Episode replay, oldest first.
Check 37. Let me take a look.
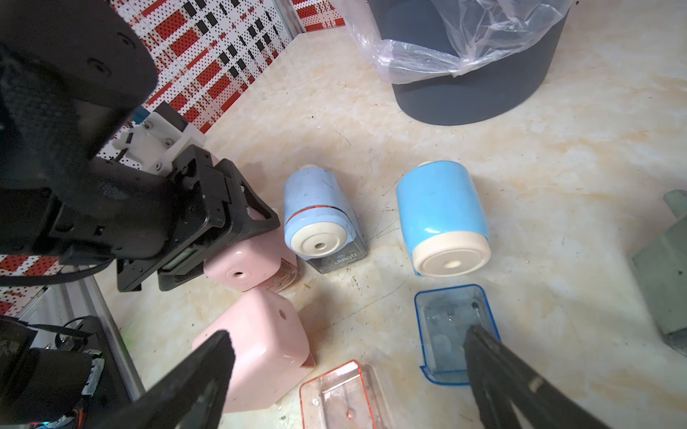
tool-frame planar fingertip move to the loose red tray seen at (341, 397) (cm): 0.5 to the left; 12.7 down
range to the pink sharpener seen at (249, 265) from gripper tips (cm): 14.7
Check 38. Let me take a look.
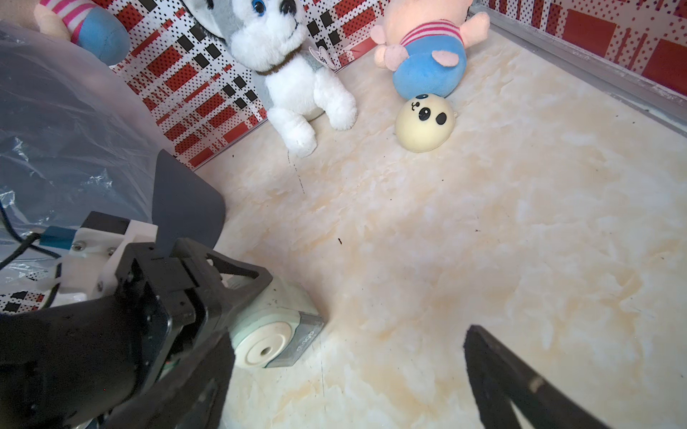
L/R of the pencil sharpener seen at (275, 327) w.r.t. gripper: left
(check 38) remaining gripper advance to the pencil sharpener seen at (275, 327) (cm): 7.1
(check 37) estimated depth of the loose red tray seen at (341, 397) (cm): 19.6
